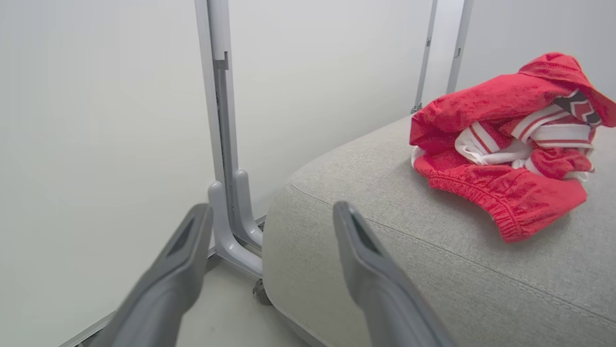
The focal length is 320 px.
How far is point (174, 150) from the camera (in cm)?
60.1
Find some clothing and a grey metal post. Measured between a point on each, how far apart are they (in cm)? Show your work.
Clothing: pixel (503, 179), depth ~ 31.5 cm
Grey metal post: pixel (223, 127), depth ~ 68.2 cm
Offset across the image ~ 36.8 cm
Depth offset = 68.2 - 31.5 = 36.7 cm
Distance = sqrt(offset across the image**2 + depth offset**2) = sqrt(36.8**2 + 36.7**2) = 52.0 cm
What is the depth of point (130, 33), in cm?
48.1
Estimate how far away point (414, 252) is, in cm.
34.5
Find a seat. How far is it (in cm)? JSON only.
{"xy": [516, 330], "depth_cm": 28.0}
